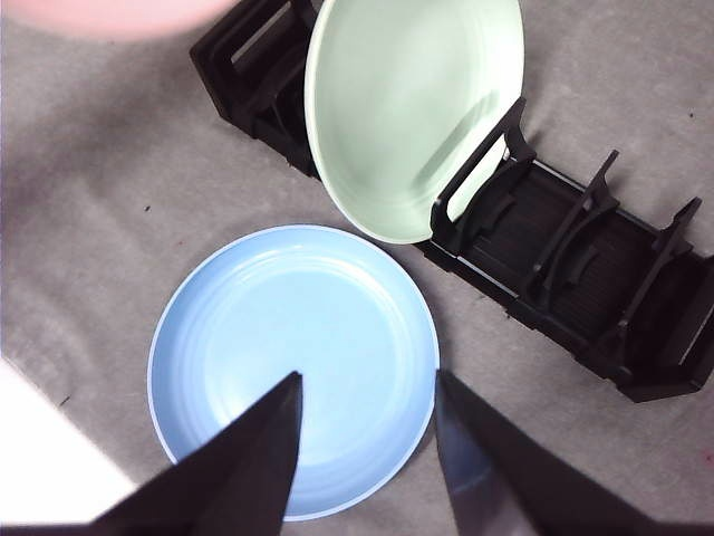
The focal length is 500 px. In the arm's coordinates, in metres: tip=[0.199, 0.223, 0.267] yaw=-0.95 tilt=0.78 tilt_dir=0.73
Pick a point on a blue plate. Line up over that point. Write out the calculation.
Blue plate: at (296, 362)
Where the gripper would land: (399, 446)
Offset right in the image ~ -0.074 m
Offset up in the image ~ 0.058 m
Image right, in the arm's axes = (cos(yaw), sin(yaw)) = (cos(-0.95), sin(-0.95)) = (0.582, -0.813)
Image up, in the arm's axes = (-sin(yaw), cos(yaw)) = (0.813, 0.582)
Move = offset right * image right + offset up * image up = -0.074 * (0.582, -0.813) + 0.058 * (0.813, 0.582) = (0.004, 0.094) m
Target = tip + move = (0.199, 0.223) + (0.004, 0.094) = (0.203, 0.317) m
Distance to move = sqrt(0.004**2 + 0.094**2) = 0.094 m
Lined up before the move (within 0.02 m)? 0.094 >= 0.02, so no
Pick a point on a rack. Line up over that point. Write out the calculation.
Rack: at (580, 280)
Where the gripper would land: (399, 446)
Offset right in the image ~ 0.136 m
Offset up in the image ~ 0.118 m
Image right, in the arm's axes = (cos(yaw), sin(yaw)) = (cos(-0.95), sin(-0.95)) = (0.582, -0.813)
Image up, in the arm's axes = (-sin(yaw), cos(yaw)) = (0.813, 0.582)
Move = offset right * image right + offset up * image up = 0.136 * (0.582, -0.813) + 0.118 * (0.813, 0.582) = (0.175, -0.042) m
Target = tip + move = (0.199, 0.223) + (0.175, -0.042) = (0.374, 0.181) m
Distance to move = sqrt(0.175**2 + (-0.042)**2) = 0.180 m
Lined up before the move (within 0.02 m)? 0.180 >= 0.02, so no
